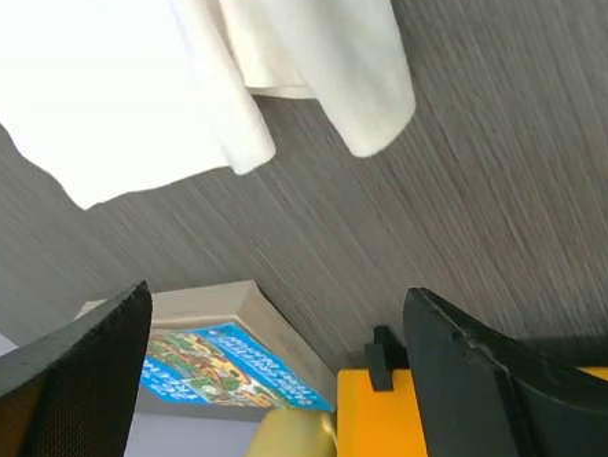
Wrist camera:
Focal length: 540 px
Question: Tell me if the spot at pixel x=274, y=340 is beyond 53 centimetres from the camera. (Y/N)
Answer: N

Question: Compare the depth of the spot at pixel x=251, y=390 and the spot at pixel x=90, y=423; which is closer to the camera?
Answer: the spot at pixel x=90, y=423

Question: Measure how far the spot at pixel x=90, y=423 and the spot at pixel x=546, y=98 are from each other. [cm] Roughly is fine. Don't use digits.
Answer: nineteen centimetres

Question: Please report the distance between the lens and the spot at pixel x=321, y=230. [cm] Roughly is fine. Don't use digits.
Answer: thirty centimetres

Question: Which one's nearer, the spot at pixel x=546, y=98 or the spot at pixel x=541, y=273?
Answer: the spot at pixel x=546, y=98

